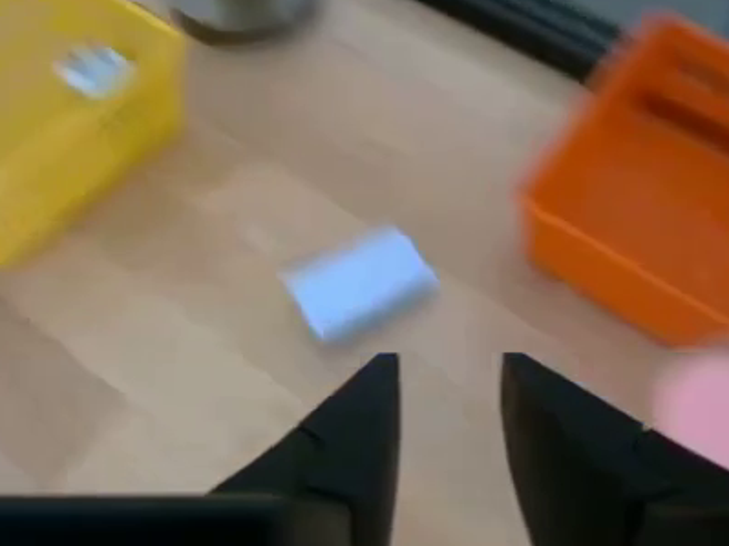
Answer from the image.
Depth-wise, which is further back, the orange tray seen at (695,203) or point (691,2)?
Answer: Point (691,2)
In terms of depth, which comes first from the camera: the pale blue-white block seen at (362,283) or point (260,167)?
Answer: The pale blue-white block seen at (362,283)
Is point (368,92) farther from the camera than point (689,252)?
Answer: Yes
Can you tell how far point (364,216) is from the camera? (Unit: centimetres)
Answer: 32.0 cm
